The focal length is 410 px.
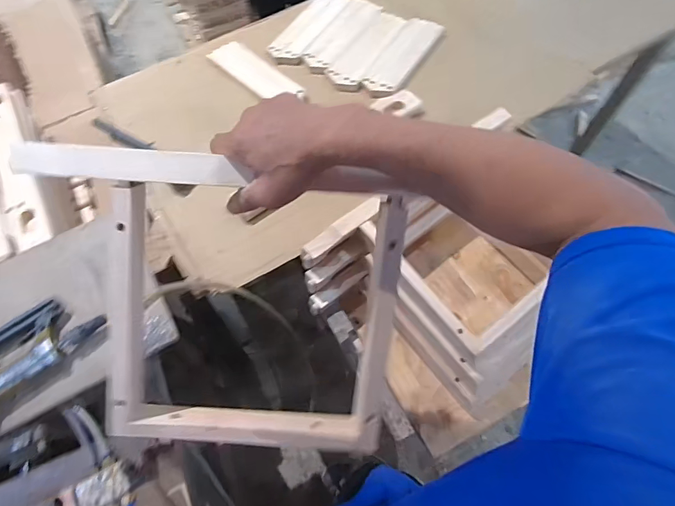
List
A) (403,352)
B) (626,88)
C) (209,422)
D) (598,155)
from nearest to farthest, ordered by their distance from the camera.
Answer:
(209,422) < (403,352) < (626,88) < (598,155)

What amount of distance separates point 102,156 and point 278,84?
71.9 cm

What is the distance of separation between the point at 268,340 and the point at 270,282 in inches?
9.60

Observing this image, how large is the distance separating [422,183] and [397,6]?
3.374 feet

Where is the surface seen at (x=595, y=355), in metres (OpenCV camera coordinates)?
(0.145, 0.058, 0.253)

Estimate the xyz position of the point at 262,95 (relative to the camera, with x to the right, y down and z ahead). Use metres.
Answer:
(-0.186, -0.386, 0.999)

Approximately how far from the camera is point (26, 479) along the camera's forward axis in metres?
0.57

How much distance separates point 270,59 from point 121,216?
0.82m

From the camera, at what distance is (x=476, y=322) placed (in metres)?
0.80

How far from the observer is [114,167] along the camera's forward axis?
372 millimetres

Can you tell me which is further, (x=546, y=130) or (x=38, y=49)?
(x=546, y=130)

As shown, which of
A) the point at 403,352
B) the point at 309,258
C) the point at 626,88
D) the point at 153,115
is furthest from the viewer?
the point at 626,88

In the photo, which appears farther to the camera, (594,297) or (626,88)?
(626,88)

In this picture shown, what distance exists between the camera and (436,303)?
67.5 cm

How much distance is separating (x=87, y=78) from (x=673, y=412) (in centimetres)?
144.2

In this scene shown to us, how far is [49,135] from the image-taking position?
97.3cm

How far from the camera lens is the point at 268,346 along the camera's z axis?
153.7 centimetres

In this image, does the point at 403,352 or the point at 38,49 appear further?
the point at 38,49

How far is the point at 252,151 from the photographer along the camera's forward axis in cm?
36.5

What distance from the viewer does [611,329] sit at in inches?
9.98

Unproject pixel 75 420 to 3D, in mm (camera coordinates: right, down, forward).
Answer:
(-388, 249, 577)

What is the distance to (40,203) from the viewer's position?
2.435 ft

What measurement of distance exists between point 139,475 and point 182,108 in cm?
82.3
